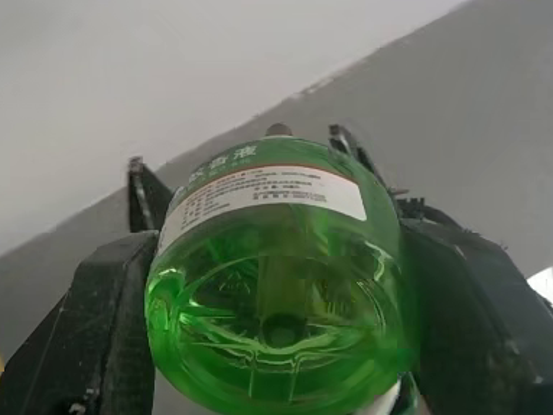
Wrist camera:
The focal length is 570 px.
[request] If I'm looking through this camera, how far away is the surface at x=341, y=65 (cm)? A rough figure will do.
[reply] Its depth is about 70 centimeters.
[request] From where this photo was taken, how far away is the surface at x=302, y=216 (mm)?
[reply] 79 millimeters or so.
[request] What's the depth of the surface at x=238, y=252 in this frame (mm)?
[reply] It's 78 millimeters away.
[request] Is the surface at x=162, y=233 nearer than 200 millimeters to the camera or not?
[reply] yes
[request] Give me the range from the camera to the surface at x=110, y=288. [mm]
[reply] Depth: 76 millimeters.
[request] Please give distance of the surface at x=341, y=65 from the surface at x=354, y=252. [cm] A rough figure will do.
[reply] 65 centimeters or so.
